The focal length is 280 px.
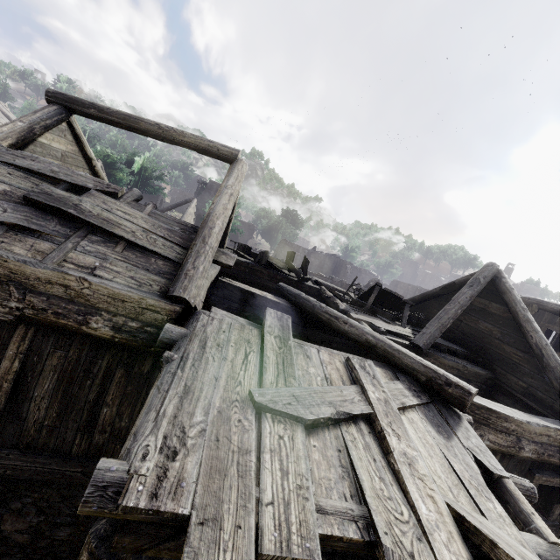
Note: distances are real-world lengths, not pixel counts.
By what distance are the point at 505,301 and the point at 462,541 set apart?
8.51m

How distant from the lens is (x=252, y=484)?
233cm

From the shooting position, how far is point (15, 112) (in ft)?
184

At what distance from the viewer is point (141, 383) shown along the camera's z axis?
4359 mm

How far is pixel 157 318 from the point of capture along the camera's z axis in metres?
4.17

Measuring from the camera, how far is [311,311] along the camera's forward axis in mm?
6699

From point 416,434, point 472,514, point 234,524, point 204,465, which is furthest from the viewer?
point 416,434

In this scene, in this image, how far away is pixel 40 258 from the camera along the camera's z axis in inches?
160

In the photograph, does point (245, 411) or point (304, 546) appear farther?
point (245, 411)

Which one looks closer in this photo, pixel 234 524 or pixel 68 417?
pixel 234 524

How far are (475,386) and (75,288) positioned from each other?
10.2 meters

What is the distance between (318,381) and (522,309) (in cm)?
806

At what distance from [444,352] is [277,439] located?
7539 millimetres

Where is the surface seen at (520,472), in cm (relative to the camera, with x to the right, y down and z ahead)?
(509, 409, 593)

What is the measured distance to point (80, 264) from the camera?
4.23 metres

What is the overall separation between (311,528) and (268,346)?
84.6 inches

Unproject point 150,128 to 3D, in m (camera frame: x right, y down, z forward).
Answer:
(-3.45, -4.03, 7.44)

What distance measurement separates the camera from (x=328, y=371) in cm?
424

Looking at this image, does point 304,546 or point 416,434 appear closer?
point 304,546

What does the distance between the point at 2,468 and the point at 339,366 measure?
5.32 m

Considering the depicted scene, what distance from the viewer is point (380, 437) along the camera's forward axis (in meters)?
3.34

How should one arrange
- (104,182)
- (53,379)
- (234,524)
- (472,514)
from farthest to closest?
(104,182), (53,379), (472,514), (234,524)

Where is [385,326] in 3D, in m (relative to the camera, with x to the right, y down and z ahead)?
(3.13, 1.39, 8.31)
